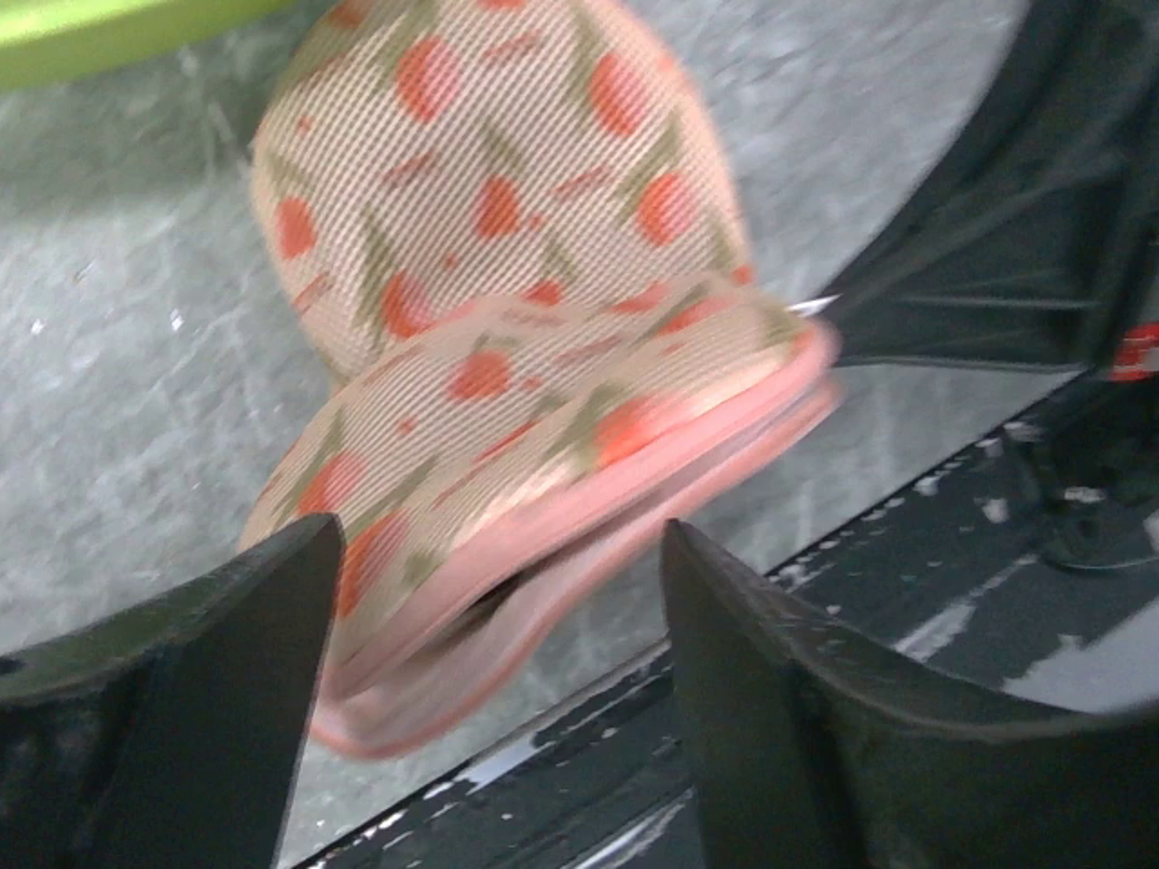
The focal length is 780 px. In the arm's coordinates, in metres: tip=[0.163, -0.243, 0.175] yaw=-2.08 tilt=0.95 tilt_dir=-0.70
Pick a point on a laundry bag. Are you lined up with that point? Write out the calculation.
Laundry bag: pixel (491, 274)
Where the gripper would land if it went straight down: (492, 528)
Offset right in the image ≈ 0.022 m
Offset up in the image ≈ 0.080 m
Image right, in the arm's axes = (cos(yaw), sin(yaw)) = (cos(-2.08), sin(-2.08)) = (-0.487, -0.873)
Image up, in the arm's axes = (-sin(yaw), cos(yaw)) = (0.873, -0.487)
Move = offset right * image right + offset up * image up = 0.022 * (-0.487, -0.873) + 0.080 * (0.873, -0.487) = (0.059, -0.058) m
Target = tip + move = (0.163, -0.243) + (0.059, -0.058) = (0.222, -0.301) m
Length of the move = sqrt(0.059^2 + (-0.058)^2) = 0.083 m
Lined up (within 0.02 m)? 0.083 >= 0.02, so no
